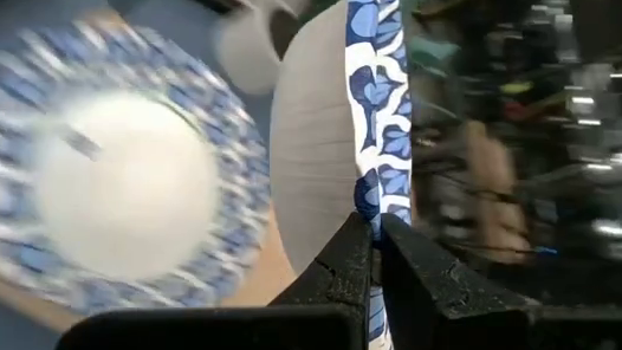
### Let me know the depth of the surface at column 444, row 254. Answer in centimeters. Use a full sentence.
The surface at column 444, row 254 appears at a camera distance of 7.6 centimeters.

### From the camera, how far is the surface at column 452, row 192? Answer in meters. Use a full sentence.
From where the picture was taken, the surface at column 452, row 192 is about 2.404 meters away.

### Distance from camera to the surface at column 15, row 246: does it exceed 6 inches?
Yes

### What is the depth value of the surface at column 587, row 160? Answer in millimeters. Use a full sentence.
The surface at column 587, row 160 sits 2593 millimeters from the camera.

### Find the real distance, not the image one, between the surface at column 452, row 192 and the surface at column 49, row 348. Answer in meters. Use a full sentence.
Going straight from the surface at column 452, row 192 to the surface at column 49, row 348 covers 2.394 meters.

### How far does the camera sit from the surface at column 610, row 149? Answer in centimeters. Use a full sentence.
The surface at column 610, row 149 appears at a camera distance of 253.2 centimeters.

